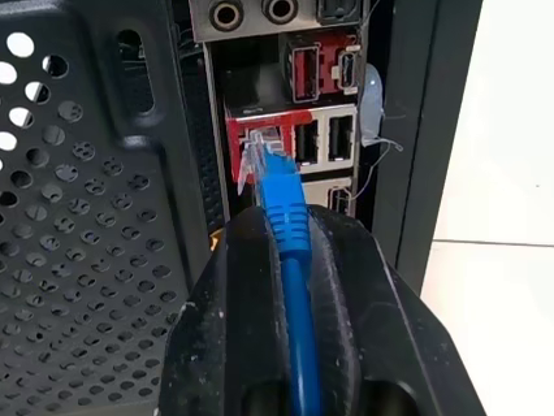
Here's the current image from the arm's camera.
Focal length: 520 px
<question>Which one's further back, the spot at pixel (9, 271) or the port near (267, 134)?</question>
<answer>the spot at pixel (9, 271)</answer>
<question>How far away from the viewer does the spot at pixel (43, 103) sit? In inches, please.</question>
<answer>around 4 in</answer>
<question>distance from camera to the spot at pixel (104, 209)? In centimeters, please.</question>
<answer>around 13 cm</answer>
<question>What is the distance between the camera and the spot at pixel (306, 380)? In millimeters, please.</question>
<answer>around 68 mm</answer>
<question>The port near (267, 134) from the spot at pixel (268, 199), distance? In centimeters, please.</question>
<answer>around 3 cm</answer>
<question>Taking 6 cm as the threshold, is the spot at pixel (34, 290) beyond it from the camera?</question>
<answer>yep</answer>
